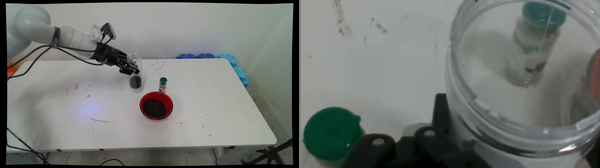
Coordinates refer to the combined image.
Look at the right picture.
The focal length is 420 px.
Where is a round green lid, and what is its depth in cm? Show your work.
Pixel: (331, 134)
Opposite edges: (313, 155), (349, 110)
Apparent size = sqrt((349 - 313)^2 + (155 - 110)^2) = 58 px
Actual size: about 3.6 cm
Distance = focal length * actual size / apparent size = 420 * 3.6 / 58 = 26.1 cm
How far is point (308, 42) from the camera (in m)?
0.428
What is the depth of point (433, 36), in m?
0.432
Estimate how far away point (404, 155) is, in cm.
14.3
